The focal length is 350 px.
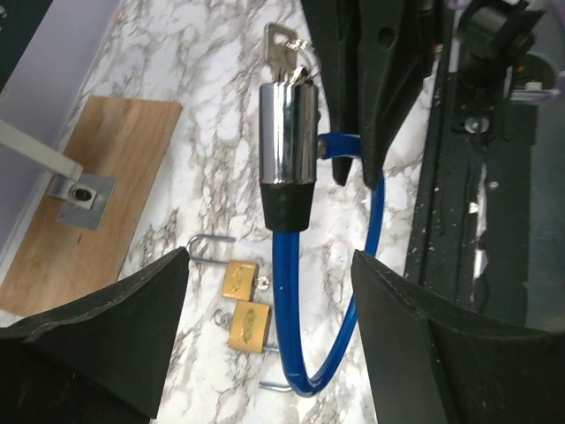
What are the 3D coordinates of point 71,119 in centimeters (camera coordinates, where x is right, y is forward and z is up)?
(-45.1, 72.2, 20.4)

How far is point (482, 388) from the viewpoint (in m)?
0.056

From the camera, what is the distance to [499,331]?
0.218 feet

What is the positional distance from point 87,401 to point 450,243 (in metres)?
0.484

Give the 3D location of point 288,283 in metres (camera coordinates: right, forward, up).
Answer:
(0.002, 0.157, -0.031)

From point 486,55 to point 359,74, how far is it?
371 mm

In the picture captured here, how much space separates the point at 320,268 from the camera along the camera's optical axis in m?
0.504

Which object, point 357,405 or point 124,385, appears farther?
point 357,405

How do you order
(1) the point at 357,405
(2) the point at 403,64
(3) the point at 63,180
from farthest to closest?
(3) the point at 63,180 > (1) the point at 357,405 > (2) the point at 403,64

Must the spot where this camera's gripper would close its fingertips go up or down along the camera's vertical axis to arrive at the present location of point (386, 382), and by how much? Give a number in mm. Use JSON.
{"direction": "down", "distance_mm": 30}

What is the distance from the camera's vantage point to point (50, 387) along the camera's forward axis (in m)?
0.063

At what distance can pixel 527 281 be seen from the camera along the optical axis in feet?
1.435

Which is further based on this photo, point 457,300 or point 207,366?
point 207,366

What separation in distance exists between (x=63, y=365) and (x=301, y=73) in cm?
12.3

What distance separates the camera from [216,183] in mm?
590

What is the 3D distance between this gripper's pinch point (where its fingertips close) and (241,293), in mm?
371

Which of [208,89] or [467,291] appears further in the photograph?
[208,89]

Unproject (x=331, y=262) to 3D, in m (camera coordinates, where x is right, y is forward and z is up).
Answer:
(0.068, 0.503, -0.067)

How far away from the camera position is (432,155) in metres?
0.521

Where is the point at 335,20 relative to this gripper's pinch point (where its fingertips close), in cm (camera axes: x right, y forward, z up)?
(3.1, 1.7, 11.3)

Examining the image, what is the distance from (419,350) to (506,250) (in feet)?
1.513

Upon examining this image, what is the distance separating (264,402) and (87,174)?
0.506m

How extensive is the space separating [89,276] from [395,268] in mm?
490

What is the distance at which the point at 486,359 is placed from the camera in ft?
0.167

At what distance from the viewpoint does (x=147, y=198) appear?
2.007 feet

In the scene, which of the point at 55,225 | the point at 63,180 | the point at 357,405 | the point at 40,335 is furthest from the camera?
the point at 55,225

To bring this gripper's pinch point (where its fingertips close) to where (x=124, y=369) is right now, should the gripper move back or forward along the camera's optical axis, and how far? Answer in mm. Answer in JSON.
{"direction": "back", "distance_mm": 59}
